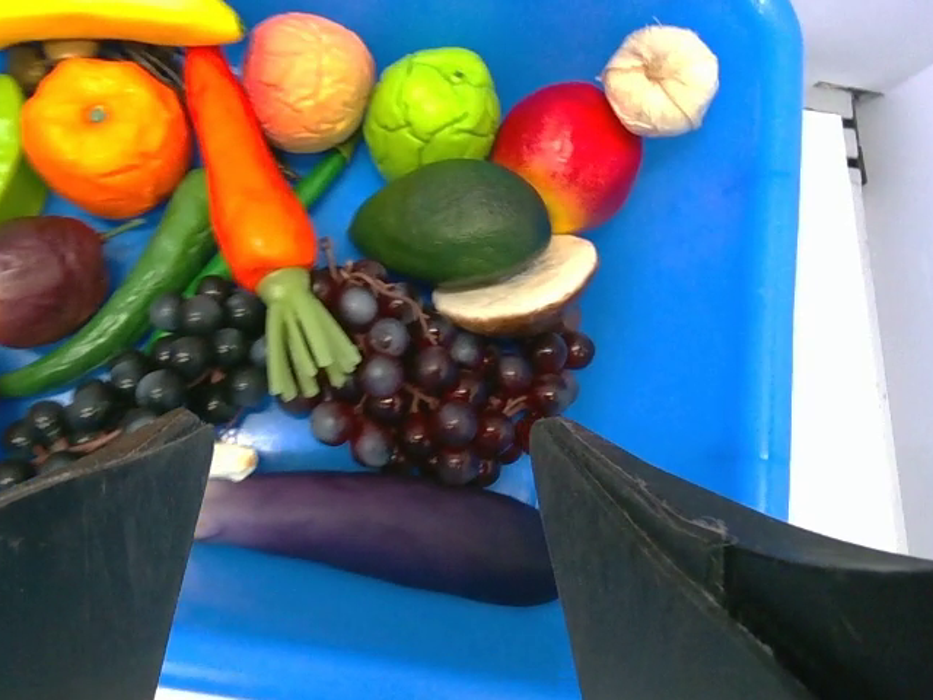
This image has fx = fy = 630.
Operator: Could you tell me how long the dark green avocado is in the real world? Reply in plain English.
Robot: At its longest, the dark green avocado measures roughly 9.2cm.
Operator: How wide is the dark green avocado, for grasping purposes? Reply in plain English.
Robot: From the image, the width of the dark green avocado is estimated at 5.7cm.
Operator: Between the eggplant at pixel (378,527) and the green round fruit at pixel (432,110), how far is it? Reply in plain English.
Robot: The direct distance between the green round fruit and the eggplant works out to 18.7cm.
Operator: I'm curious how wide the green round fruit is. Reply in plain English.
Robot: The green round fruit has a width of 6.5cm.
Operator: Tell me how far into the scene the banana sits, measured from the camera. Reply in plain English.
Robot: The distance between the lens and the banana is 26.9cm.
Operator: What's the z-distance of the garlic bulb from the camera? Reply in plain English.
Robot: From the lens, the garlic bulb is about 26.0cm away.
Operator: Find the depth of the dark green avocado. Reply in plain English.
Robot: Measured from the camera, the dark green avocado is 27.0cm away.
